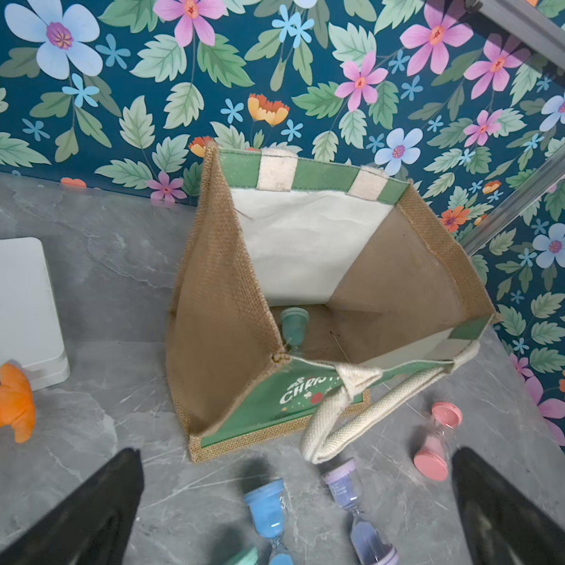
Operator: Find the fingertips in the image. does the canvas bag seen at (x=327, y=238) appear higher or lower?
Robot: higher
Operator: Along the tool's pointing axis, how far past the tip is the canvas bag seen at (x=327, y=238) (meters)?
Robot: 0.327 m
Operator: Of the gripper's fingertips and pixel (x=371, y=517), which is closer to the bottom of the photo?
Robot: pixel (x=371, y=517)
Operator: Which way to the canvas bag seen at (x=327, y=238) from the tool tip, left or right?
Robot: right
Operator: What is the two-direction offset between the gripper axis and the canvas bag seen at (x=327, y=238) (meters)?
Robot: 0.033 m right / 0.047 m down
